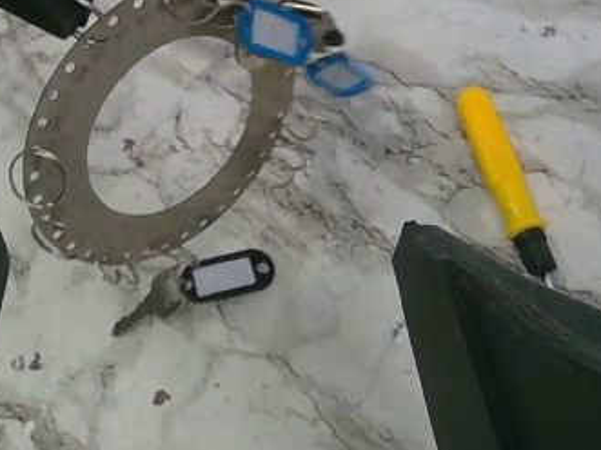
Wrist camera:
**To look directly at the yellow screwdriver located at (483,127), should a person sharing the camera's viewpoint turn left or right?
(A) right
(B) left**
(A) right

**Going to the black tag located at (238,273) after the yellow screwdriver located at (483,127), would the gripper head right or left?
(A) left
(B) right**
(A) left

